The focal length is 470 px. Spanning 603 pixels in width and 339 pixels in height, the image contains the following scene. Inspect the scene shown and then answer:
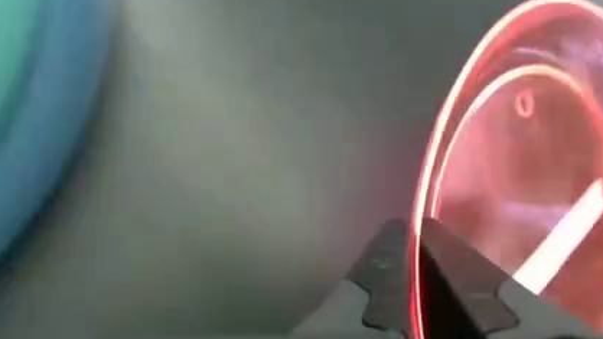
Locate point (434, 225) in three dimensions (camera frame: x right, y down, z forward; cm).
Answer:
(2.9, 1.2, 9.7)

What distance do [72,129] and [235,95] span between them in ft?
0.177

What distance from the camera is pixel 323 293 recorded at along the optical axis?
160 mm

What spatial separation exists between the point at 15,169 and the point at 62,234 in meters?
0.023

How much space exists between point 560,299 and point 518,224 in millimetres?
30

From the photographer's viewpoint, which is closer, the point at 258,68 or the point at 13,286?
the point at 13,286

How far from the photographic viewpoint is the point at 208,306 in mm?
155

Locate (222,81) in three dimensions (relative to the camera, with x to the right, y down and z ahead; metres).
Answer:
(-0.028, -0.032, 0.177)

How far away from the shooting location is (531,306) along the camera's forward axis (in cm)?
6.3

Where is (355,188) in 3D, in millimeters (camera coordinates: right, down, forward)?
(20, 7, 172)

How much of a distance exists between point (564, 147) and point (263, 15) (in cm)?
12.4

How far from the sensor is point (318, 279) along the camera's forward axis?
16.1 centimetres

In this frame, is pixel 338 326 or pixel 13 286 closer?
pixel 338 326

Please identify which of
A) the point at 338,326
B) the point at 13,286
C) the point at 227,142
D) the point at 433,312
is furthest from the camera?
the point at 227,142

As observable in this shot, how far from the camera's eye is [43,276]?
0.153m

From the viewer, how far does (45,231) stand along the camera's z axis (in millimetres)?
153

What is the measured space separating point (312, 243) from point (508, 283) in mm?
99

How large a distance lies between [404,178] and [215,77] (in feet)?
0.261

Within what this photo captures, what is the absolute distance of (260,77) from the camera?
18.0 cm

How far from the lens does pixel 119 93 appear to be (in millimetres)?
172

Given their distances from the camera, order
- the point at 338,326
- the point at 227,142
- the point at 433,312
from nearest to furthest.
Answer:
the point at 338,326 < the point at 433,312 < the point at 227,142

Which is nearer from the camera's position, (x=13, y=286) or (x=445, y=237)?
(x=445, y=237)

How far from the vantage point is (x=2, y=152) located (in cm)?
14.6
